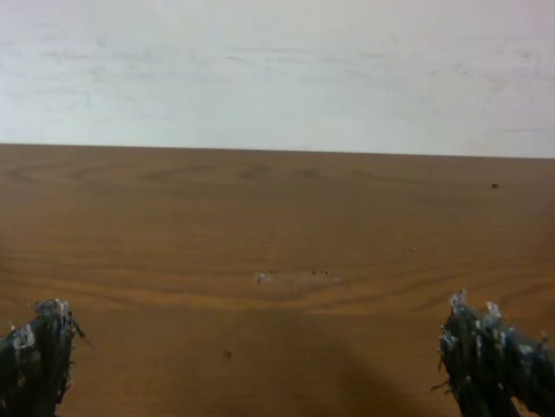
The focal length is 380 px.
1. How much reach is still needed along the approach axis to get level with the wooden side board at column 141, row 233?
28.9 cm
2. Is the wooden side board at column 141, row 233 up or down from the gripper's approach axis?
down
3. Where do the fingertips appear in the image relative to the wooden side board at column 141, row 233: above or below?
below
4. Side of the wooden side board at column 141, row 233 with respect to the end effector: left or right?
left
